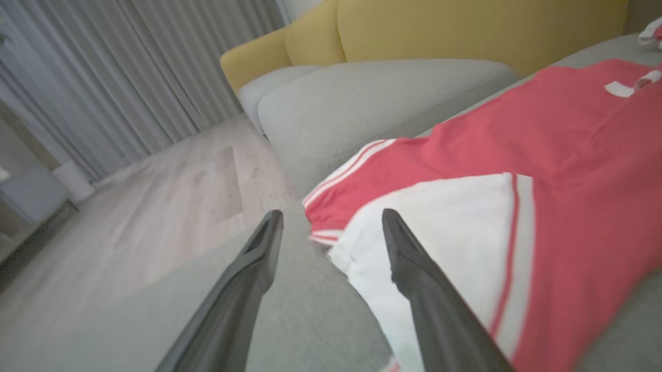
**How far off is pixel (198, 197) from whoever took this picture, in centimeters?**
140.3 cm

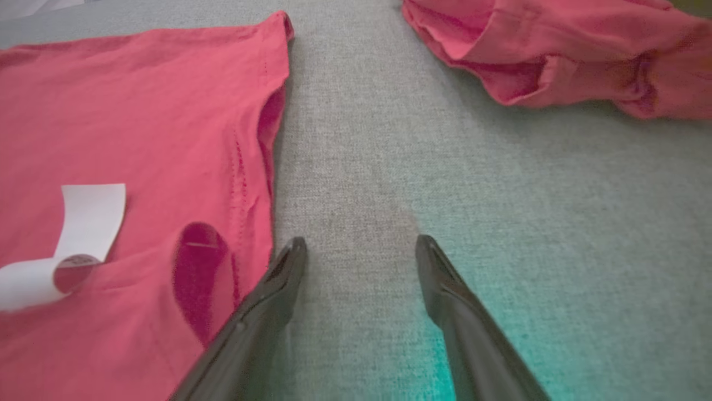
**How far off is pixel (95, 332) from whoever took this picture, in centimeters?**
8.6 cm

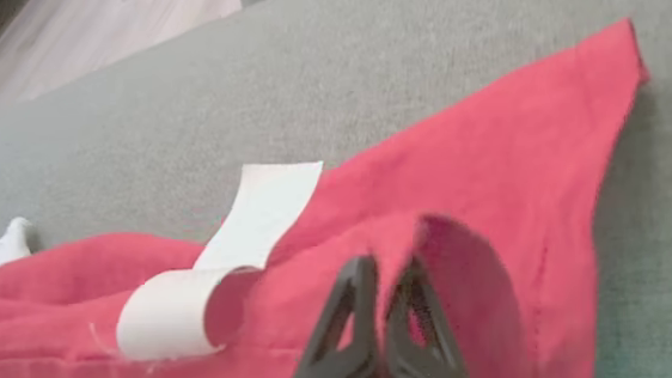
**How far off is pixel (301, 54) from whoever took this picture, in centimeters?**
29.9 cm

